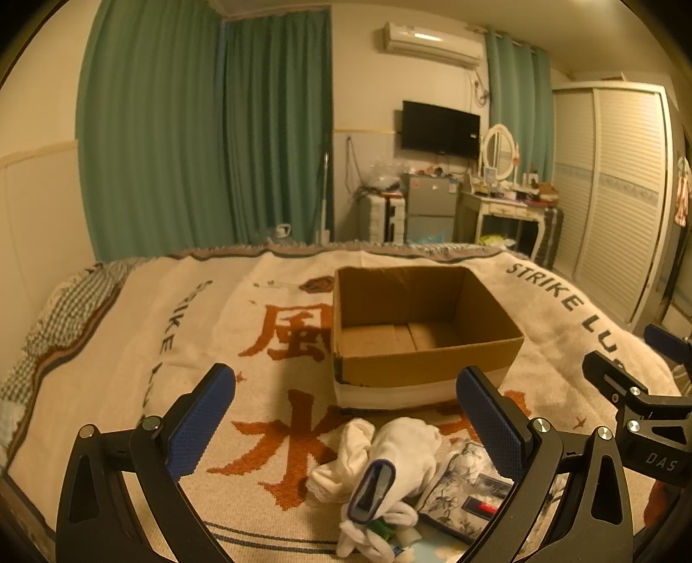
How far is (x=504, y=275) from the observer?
1.680 ft

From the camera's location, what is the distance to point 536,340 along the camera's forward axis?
0.334 meters

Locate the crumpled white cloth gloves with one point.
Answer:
[389, 459]

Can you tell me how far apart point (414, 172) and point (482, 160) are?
2.456 ft

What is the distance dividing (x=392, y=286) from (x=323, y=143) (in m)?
2.004

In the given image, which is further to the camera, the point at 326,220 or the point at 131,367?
the point at 326,220

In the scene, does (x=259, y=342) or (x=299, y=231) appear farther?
(x=299, y=231)

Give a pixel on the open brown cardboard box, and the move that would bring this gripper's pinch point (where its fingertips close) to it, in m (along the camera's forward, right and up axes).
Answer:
(422,329), offset (0.298, 0.132, -0.030)

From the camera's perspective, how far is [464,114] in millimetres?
1725

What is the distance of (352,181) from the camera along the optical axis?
6.790 ft

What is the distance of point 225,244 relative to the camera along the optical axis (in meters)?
2.018

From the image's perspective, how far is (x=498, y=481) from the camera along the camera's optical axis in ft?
0.488

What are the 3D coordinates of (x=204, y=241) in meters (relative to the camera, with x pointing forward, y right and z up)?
(1.621, -0.946, 0.333)

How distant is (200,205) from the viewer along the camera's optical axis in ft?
5.094

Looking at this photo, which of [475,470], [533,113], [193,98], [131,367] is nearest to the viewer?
[475,470]

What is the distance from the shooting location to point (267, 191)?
2.108m

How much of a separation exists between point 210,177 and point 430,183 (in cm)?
161.7

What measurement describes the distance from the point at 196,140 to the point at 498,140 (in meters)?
2.434

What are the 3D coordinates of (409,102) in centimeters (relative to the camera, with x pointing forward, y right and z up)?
(169.8, 53.2, 150.1)
